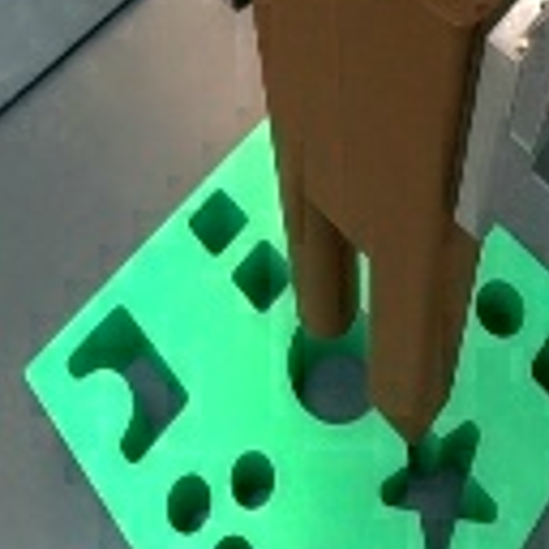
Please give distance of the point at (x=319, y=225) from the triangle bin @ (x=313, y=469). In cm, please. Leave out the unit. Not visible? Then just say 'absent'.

absent

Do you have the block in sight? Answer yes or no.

Yes.

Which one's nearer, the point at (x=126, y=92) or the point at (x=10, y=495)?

point at (x=10, y=495)

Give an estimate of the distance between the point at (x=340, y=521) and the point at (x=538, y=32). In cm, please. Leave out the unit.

25.5

